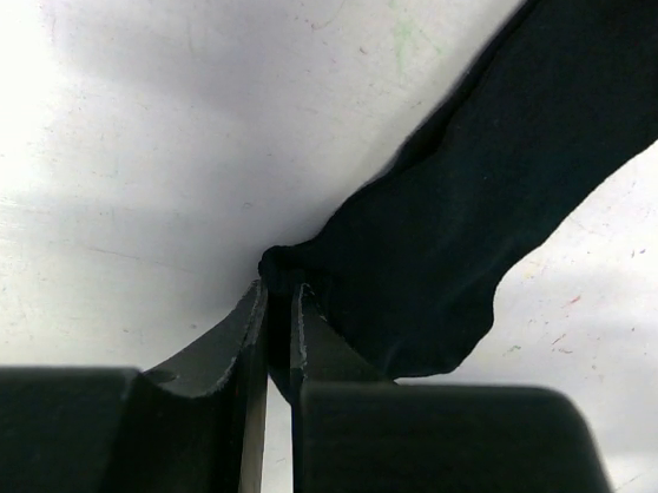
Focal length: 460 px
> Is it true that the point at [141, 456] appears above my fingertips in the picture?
no
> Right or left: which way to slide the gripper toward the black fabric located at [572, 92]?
right
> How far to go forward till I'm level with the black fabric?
56 mm
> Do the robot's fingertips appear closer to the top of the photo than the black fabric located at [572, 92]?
no
